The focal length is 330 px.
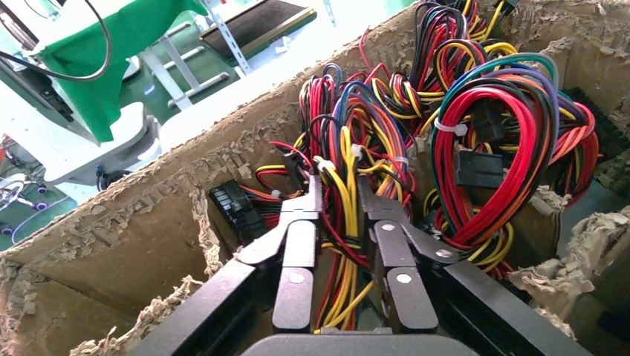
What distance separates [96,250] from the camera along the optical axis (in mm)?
232

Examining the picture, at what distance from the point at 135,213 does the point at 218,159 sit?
71 mm

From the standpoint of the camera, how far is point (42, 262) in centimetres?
22.1

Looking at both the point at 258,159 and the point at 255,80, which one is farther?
the point at 255,80

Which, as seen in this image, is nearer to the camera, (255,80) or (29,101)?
(255,80)

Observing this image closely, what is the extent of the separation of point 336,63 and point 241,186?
115 mm

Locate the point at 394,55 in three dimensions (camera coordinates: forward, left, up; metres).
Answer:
(0.246, -0.059, 0.096)

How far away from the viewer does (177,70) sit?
107.46 inches

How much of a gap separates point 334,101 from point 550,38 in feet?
0.479

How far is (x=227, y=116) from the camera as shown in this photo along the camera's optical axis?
0.752 ft

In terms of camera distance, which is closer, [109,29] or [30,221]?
[109,29]

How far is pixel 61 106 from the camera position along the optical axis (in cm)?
129.5

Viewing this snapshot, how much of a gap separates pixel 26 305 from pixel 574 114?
1.086 feet

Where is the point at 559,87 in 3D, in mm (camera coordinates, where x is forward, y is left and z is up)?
(214, -161, 63)

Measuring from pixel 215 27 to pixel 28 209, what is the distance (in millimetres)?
1641

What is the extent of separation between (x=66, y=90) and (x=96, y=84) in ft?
0.358

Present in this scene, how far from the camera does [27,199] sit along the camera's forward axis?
2081mm

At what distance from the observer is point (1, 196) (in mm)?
2077

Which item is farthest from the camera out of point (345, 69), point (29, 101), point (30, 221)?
point (30, 221)

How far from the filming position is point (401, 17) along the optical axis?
0.242m

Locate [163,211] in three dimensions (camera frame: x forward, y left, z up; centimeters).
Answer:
(23.8, 11.3, -2.2)

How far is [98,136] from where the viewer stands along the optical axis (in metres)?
1.258

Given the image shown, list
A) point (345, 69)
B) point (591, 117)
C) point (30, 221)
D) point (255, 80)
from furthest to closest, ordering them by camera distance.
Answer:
1. point (30, 221)
2. point (255, 80)
3. point (345, 69)
4. point (591, 117)
